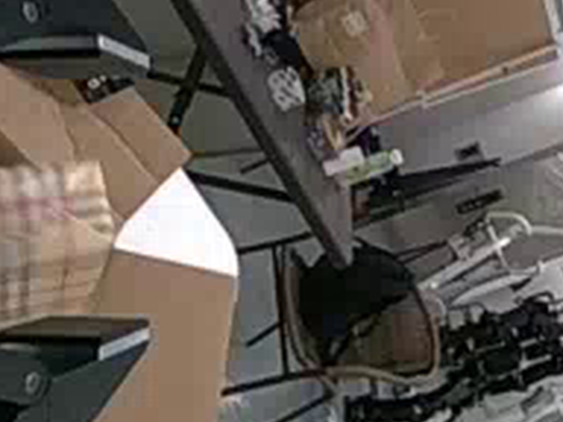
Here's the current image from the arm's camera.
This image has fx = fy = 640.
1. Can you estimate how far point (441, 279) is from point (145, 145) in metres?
3.39
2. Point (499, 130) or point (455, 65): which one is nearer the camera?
point (455, 65)
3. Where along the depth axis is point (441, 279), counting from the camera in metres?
3.60
